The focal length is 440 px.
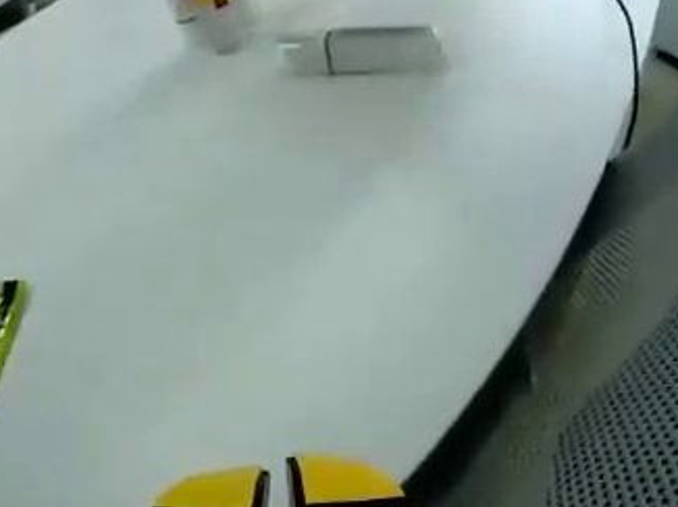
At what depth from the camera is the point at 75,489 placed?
146 mm

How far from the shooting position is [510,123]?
0.841ft

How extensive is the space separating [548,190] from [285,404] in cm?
17.2

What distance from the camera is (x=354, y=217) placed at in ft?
0.730

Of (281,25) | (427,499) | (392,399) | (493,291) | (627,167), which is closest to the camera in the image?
(427,499)

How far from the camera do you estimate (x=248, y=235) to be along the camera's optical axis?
0.223 meters

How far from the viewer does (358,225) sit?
0.219m

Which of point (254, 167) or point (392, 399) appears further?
point (254, 167)

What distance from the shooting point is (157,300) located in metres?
0.204

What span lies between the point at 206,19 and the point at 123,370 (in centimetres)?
31.3

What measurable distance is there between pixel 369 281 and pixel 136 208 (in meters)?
0.151

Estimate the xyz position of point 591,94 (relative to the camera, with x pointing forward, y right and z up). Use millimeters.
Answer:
(272, 190, 115)

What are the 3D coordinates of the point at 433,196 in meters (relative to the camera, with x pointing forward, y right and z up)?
(0.225, 0.050, 0.030)

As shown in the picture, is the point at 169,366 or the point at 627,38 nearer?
the point at 169,366

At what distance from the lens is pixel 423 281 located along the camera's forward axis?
195 mm

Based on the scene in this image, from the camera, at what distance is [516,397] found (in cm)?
16.0

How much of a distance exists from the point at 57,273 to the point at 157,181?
86 mm
